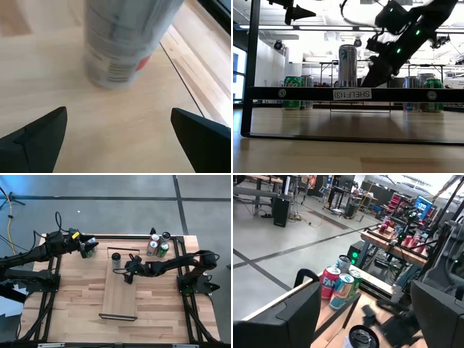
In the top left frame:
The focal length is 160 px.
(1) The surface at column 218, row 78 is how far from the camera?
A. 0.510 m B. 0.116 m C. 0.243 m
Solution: C
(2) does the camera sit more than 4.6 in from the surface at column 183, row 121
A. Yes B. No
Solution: B
